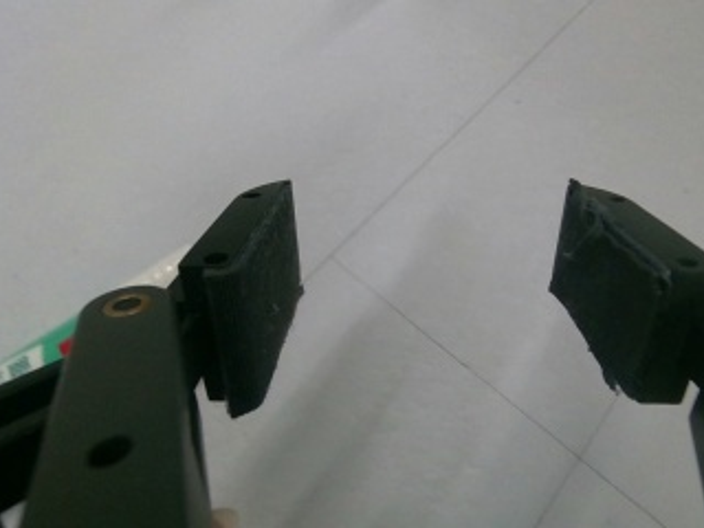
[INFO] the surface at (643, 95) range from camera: 173 mm
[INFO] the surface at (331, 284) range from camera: 149 mm
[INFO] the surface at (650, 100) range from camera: 172 mm
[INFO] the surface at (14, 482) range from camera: 66 mm
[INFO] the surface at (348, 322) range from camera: 143 mm
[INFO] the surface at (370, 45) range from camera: 193 mm
